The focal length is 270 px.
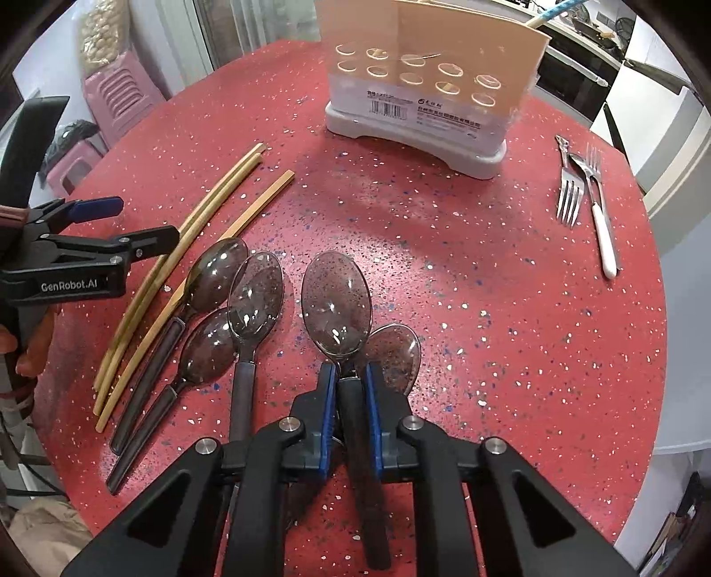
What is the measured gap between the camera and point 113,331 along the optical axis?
0.143 meters

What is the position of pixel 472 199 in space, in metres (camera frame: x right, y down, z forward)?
(0.090, -0.075, 0.173)

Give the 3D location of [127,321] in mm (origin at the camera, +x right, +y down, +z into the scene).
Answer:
(-147, 12, 138)

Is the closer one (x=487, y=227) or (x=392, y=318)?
(x=392, y=318)

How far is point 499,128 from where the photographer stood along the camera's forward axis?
0.138 m

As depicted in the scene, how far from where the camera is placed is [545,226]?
0.164 meters

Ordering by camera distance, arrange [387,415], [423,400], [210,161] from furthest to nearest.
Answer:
[210,161]
[423,400]
[387,415]

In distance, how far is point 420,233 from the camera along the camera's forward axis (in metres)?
0.162

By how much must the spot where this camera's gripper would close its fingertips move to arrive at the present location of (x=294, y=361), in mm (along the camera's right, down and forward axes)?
(-28, -7, 6)

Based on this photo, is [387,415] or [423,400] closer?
[387,415]

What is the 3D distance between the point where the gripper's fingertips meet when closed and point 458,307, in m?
0.070

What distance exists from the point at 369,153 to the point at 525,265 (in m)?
0.142

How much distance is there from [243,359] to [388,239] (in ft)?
0.351

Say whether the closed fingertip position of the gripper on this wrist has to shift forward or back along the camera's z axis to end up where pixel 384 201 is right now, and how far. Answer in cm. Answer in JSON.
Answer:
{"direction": "forward", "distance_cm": 4.3}

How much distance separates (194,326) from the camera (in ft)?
0.469

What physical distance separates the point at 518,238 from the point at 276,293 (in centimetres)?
16.2

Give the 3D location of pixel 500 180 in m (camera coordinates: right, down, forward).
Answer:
(0.124, -0.100, 0.182)

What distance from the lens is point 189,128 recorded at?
0.777 ft

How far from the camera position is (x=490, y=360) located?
0.131 meters

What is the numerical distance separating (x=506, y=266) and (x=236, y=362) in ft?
0.552

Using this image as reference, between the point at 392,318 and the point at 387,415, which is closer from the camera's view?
the point at 387,415

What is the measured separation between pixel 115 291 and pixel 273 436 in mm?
106

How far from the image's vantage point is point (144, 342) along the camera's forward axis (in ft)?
0.441

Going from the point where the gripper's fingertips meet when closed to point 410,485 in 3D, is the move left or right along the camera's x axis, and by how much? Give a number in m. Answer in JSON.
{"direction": "right", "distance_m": 0.029}

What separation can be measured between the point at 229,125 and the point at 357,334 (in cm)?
26.4

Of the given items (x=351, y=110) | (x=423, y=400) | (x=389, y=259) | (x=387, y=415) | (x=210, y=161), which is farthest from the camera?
(x=210, y=161)

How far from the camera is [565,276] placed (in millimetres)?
148
